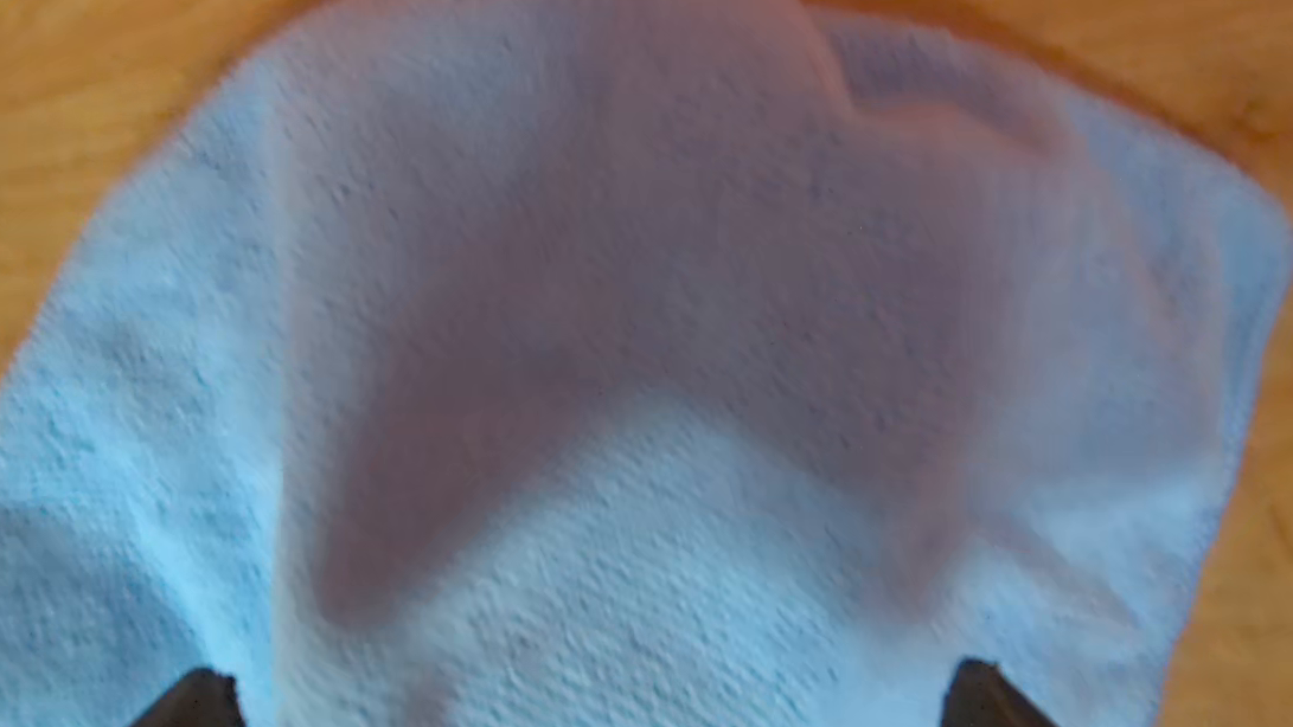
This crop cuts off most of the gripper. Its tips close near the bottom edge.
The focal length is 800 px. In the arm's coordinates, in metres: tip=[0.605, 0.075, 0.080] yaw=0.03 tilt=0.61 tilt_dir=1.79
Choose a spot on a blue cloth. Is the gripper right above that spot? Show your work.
Blue cloth: at (709, 303)
Where the gripper would land: (615, 648)
Error right in the picture ≈ 0.014 m
Error up in the picture ≈ 0.048 m
Picture right, in the arm's axes = (cos(yaw), sin(yaw)) = (cos(0.03), sin(0.03)) = (1.000, 0.030)
Picture up, in the arm's axes = (-sin(yaw), cos(yaw)) = (-0.030, 1.000)
Move = error right * picture right + error up * picture up = 0.014 * (1.000, 0.030) + 0.048 * (-0.030, 1.000) = (0.013, 0.048) m
Target = tip + move = (0.605, 0.075) + (0.013, 0.048) = (0.618, 0.123) m
Length of the move = sqrt(0.013^2 + 0.048^2) = 0.050 m
Lined up (within 0.02 m)? 0.050 >= 0.02, so no
